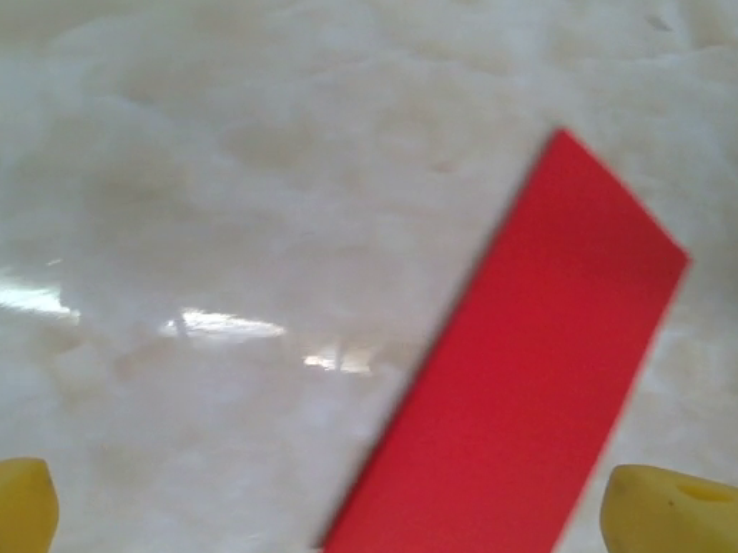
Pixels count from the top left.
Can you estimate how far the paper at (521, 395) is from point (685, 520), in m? around 0.154 m
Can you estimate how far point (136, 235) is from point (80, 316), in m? around 0.030 m
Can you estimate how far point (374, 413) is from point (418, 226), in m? around 0.070 m
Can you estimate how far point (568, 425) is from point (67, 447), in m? around 0.190 m
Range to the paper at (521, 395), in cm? around 22.9 cm
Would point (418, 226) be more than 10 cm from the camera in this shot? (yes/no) yes
